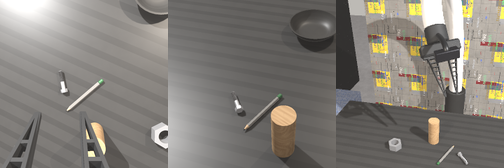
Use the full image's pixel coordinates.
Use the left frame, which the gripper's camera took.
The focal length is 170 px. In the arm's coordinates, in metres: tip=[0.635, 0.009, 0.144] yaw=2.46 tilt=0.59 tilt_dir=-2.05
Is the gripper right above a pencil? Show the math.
Pencil: pixel (85, 94)
Where the gripper would land: (83, 89)
Gap right in the picture ≈ 0.004 m
Gap up in the picture ≈ -0.011 m
Picture right, in the arm's axes = (cos(yaw), sin(yaw)) = (cos(2.46), sin(2.46)) = (-0.777, 0.630)
Picture up, in the arm's axes = (-sin(yaw), cos(yaw)) = (-0.630, -0.777)
Move = gap right × picture right + gap up × picture up = 0.004 × (-0.777, 0.630) + (-0.011) × (-0.630, -0.777) = (0.004, 0.011) m
New position = tip + move = (0.635, 0.009) + (0.004, 0.011) = (0.639, 0.020) m
Length of the move = √(0.004² + 0.011²) = 0.012 m
Lined up (within 0.02 m)? 0.012 < 0.02, so yes
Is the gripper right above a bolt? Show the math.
Bolt: pixel (62, 83)
Where the gripper would land: (83, 89)
Gap right in the picture ≈ -0.042 m
Gap up in the picture ≈ 0.012 m
Picture right, in the arm's axes = (cos(yaw), sin(yaw)) = (cos(2.46), sin(2.46)) = (-0.777, 0.630)
Picture up, in the arm's axes = (-sin(yaw), cos(yaw)) = (-0.630, -0.777)
Move = gap right × picture right + gap up × picture up = -0.042 × (-0.777, 0.630) + 0.012 × (-0.630, -0.777) = (0.025, -0.036) m
New position = tip + move = (0.635, 0.009) + (0.025, -0.036) = (0.660, -0.027) m
Length of the move = √(0.025² + (-0.036)²) = 0.044 m
Lined up (within 0.02 m)? 0.044 ≥ 0.02, so no
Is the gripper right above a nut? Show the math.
Nut: pixel (167, 140)
Where the gripper would land: (83, 89)
Gap right in the picture ≈ 0.159 m
Gap up in the picture ≈ -0.099 m
Picture right, in the arm's axes = (cos(yaw), sin(yaw)) = (cos(2.46), sin(2.46)) = (-0.777, 0.630)
Picture up, in the arm's axes = (-sin(yaw), cos(yaw)) = (-0.630, -0.777)
Move = gap right × picture right + gap up × picture up = 0.159 × (-0.777, 0.630) + (-0.099) × (-0.630, -0.777) = (-0.061, 0.177) m
New position = tip + move = (0.635, 0.009) + (-0.061, 0.177) = (0.574, 0.186) m
Length of the move = √((-0.061)² + 0.177²) = 0.187 m
Lined up (within 0.02 m)? 0.187 ≥ 0.02, so no
